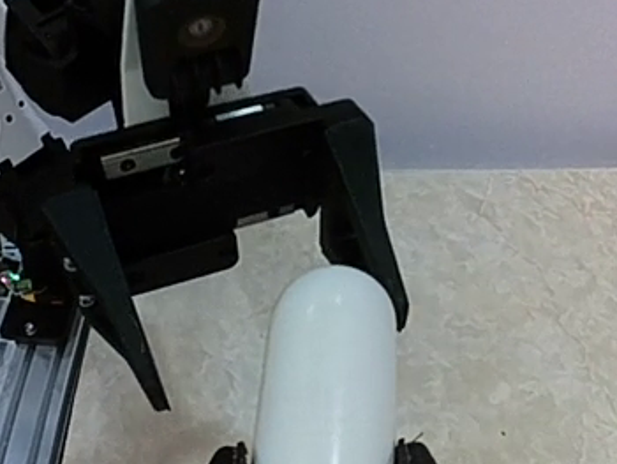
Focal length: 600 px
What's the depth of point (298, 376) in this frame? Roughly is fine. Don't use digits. ninety-three millimetres
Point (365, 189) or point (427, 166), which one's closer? point (365, 189)
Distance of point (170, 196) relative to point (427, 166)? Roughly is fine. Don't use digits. five hundred ninety-four millimetres
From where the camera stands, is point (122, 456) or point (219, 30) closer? point (219, 30)
